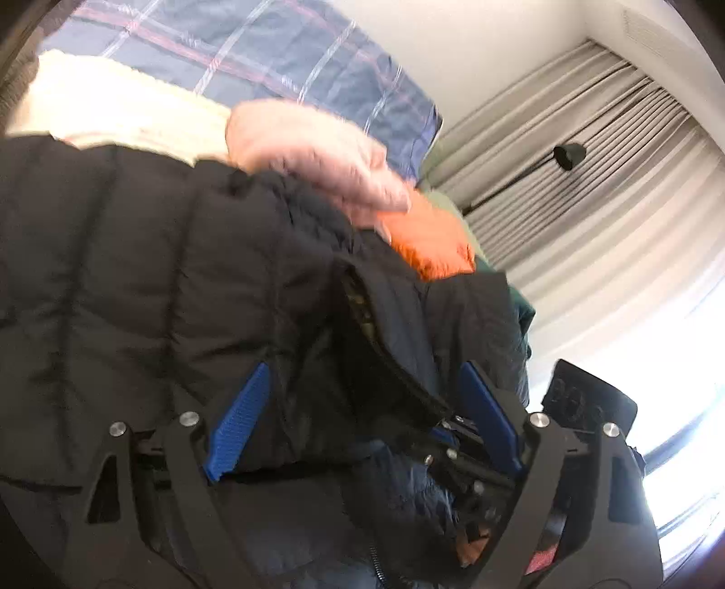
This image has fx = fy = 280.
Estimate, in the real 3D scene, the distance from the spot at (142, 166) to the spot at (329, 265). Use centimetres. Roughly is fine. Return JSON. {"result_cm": 16}
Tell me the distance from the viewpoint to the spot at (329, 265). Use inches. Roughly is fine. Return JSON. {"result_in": 7}
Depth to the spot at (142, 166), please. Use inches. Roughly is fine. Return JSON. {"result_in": 5}
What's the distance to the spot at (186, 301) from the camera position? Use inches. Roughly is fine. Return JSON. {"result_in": 5}
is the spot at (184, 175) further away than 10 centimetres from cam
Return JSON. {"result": true}
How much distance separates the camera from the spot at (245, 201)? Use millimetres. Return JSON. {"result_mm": 165}
